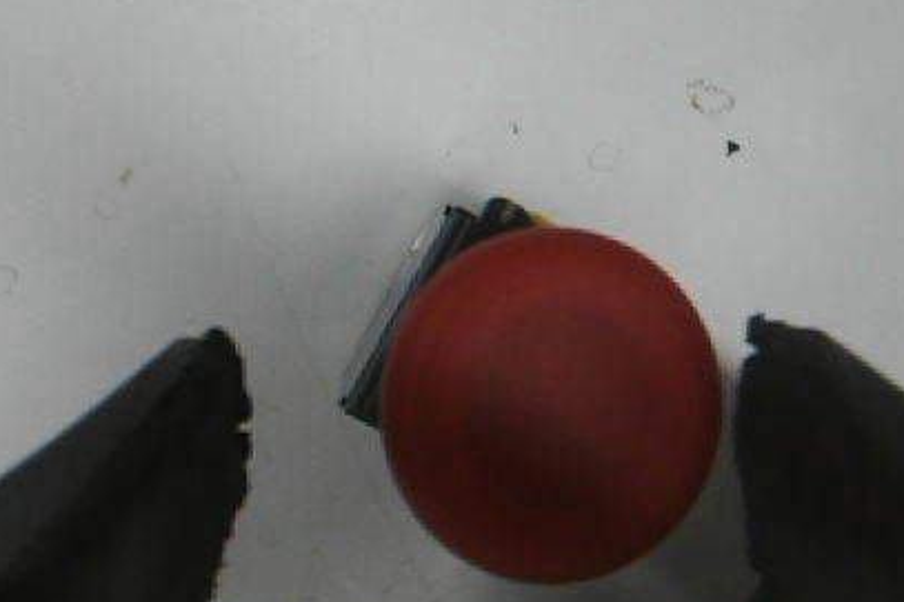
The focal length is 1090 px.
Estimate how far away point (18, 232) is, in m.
0.182
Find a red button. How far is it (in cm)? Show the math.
Position in the image: (549, 400)
Opposite edges: (551, 229), (551, 580)
Apparent size = 580 - 229 = 351 px
Real size ~ 3.8 cm
Depth = focal length * real size / apparent size = 1090 * 3.8 / 351 = 11.8 cm
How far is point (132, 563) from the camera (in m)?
0.090
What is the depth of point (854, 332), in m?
0.207
